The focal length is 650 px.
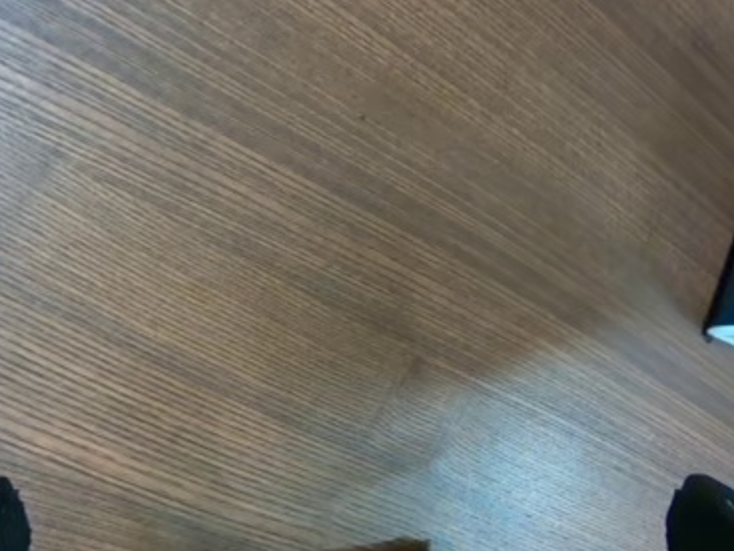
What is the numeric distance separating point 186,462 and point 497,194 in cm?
17.6

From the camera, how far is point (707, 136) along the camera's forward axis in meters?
0.344

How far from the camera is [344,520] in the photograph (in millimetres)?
281

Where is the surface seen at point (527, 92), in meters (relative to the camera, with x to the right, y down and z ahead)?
(0.073, -0.083, 0.298)

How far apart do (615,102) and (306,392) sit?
203mm

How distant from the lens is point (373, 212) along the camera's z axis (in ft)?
0.897

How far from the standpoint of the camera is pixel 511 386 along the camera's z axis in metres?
0.309

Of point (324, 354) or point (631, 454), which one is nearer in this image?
point (324, 354)

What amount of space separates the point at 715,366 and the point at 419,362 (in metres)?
0.186

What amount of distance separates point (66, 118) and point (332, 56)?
0.103 metres

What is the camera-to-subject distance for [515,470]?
315mm

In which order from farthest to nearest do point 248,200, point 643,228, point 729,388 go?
point 729,388
point 643,228
point 248,200

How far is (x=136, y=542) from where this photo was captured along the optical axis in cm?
24.7

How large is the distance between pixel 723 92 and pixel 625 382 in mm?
161

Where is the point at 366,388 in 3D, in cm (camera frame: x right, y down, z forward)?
(-0.1, 4.9, 28.0)

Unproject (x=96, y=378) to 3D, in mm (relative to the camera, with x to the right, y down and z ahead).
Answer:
(-100, 38, 236)

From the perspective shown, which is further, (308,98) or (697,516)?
(308,98)

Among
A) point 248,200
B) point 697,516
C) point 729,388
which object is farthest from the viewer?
point 729,388

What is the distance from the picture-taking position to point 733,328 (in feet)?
1.091

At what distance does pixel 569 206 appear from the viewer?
313 mm

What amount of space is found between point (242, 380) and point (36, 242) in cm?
9.1

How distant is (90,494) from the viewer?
23.9 centimetres

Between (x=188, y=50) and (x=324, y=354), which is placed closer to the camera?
(x=188, y=50)
